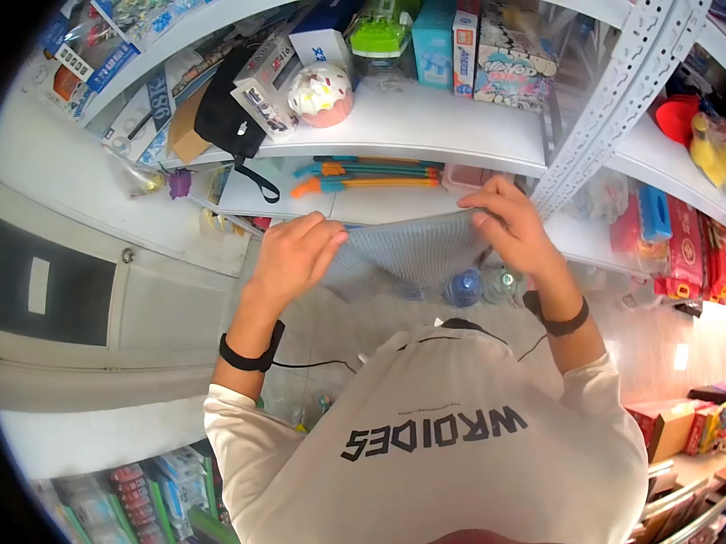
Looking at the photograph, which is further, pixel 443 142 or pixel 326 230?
pixel 443 142

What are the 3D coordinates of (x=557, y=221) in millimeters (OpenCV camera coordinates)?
(823, -215, 965)

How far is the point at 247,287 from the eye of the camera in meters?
0.340

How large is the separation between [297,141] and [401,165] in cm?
52.9

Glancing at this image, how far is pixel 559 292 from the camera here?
30.3cm

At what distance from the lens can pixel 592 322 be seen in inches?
11.80

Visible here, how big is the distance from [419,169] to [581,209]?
2.212 ft

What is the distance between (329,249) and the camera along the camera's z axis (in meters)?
0.333

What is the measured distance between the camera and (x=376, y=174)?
1089 millimetres

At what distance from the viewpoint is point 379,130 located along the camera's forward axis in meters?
0.582

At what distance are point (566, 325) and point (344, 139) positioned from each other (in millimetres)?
592

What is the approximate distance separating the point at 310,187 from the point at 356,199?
0.790 feet

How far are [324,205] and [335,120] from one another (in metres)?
0.578

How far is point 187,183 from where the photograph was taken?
950mm

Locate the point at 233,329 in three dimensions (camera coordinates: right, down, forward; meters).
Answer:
(-0.182, 0.079, 0.354)

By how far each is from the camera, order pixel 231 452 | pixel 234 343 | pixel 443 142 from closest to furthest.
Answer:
pixel 231 452
pixel 234 343
pixel 443 142

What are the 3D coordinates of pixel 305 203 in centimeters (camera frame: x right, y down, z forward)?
(-25.5, -30.0, 118.4)

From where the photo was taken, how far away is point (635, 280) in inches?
33.94

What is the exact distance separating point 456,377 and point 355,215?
0.836 metres

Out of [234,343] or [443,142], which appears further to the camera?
[443,142]

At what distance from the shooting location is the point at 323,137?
617mm

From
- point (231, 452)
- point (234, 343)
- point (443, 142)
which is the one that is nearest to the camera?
point (231, 452)
